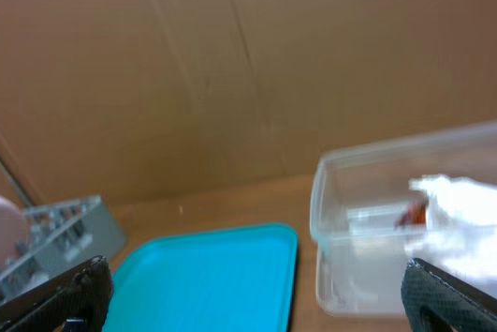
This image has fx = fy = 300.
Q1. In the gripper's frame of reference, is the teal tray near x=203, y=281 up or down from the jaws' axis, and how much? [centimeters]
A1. The up/down move of the end effector in its own frame that lines it up with the teal tray near x=203, y=281 is 26.6 cm down.

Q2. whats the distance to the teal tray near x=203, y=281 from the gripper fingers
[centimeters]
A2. The teal tray near x=203, y=281 is located 37.4 cm from the end effector's fingertips.

